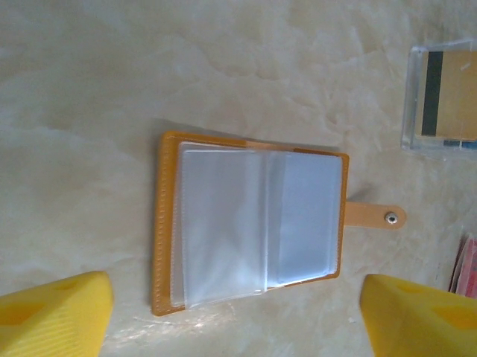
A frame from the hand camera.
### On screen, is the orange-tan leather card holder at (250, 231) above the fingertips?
yes

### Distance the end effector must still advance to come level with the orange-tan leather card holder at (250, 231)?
8.8 centimeters

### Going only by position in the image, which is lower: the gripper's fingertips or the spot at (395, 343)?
the spot at (395, 343)

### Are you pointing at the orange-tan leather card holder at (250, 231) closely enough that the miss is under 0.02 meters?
no

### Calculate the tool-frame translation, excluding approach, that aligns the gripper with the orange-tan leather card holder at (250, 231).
0.9 centimeters right, then 4.1 centimeters down

